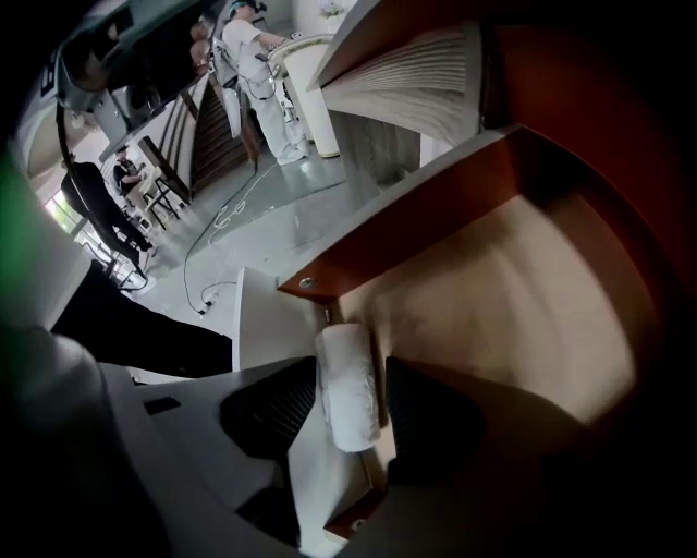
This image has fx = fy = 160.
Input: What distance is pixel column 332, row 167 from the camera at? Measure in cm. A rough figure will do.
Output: 79 cm
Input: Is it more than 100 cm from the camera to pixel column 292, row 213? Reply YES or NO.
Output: NO
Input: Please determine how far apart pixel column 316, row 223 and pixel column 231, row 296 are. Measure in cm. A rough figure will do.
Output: 64 cm
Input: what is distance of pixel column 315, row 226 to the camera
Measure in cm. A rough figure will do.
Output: 80 cm
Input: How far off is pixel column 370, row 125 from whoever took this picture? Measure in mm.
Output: 452 mm
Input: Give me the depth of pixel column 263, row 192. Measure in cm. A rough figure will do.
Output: 85 cm
